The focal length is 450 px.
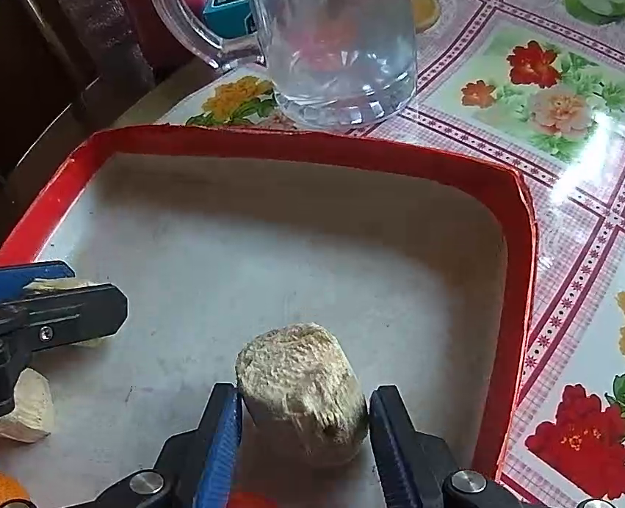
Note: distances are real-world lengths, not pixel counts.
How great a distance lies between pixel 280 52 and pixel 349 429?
0.18 m

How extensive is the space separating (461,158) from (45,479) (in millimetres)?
195

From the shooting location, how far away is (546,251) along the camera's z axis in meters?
0.16

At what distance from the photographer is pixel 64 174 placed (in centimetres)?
19.8

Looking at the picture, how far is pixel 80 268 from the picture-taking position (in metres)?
0.19

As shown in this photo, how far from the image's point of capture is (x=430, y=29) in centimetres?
25.4

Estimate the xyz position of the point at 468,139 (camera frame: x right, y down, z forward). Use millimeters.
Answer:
(75, -56, 205)

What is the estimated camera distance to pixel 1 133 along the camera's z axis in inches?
35.14

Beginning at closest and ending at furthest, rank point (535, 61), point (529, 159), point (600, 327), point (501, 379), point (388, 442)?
point (388, 442) → point (501, 379) → point (600, 327) → point (529, 159) → point (535, 61)

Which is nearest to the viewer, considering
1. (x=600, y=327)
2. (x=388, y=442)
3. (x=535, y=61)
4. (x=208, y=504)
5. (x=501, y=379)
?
(x=208, y=504)

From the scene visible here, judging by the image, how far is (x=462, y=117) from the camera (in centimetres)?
21.4

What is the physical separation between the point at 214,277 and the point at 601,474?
0.16 metres

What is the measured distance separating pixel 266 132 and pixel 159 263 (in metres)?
0.07

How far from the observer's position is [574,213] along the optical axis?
0.550ft

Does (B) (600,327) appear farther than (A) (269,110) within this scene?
No

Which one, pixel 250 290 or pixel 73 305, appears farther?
pixel 250 290

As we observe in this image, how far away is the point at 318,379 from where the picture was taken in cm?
11.3

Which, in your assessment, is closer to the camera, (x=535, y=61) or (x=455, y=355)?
(x=455, y=355)

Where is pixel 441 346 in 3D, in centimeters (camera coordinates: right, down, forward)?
(4.3, 3.0, 14.2)

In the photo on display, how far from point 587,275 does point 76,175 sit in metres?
0.24

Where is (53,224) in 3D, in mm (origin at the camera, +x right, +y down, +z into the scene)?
(-126, -16, 196)

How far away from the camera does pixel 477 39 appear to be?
24.6 centimetres

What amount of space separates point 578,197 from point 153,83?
13.96 inches
